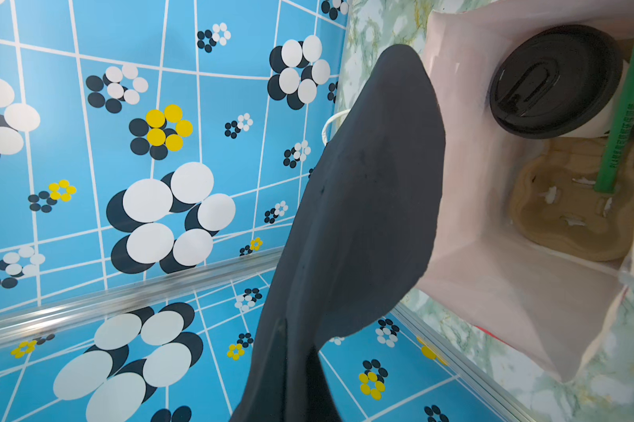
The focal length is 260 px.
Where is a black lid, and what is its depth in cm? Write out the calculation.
Position in the image: (554, 80)
Edge pixels: (528, 39), (584, 123)
Span in pixels = sqrt((584 - 528)^2 + (123 - 39)^2) = 101 px
True span ≈ 8.0 cm
Depth = focal length * true span / span in pixels = 260 * 8.0 / 101 = 20.6 cm
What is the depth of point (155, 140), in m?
0.504
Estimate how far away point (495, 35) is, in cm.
23.6
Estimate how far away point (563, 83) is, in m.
0.210
